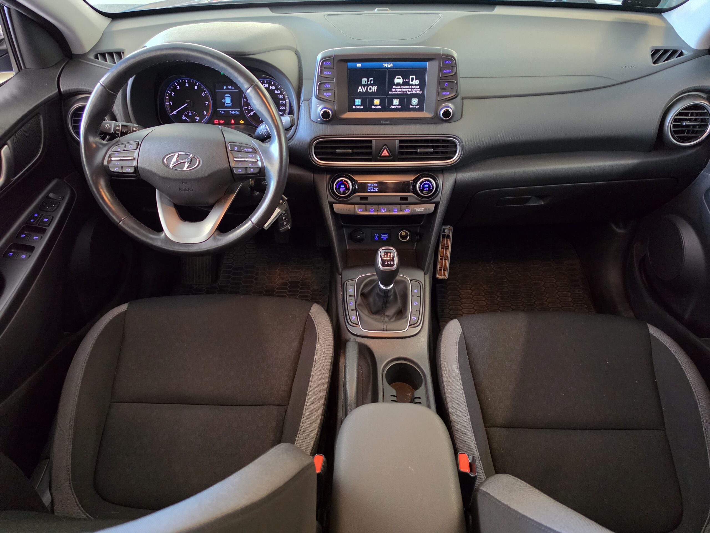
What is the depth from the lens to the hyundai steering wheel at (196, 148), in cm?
86.2
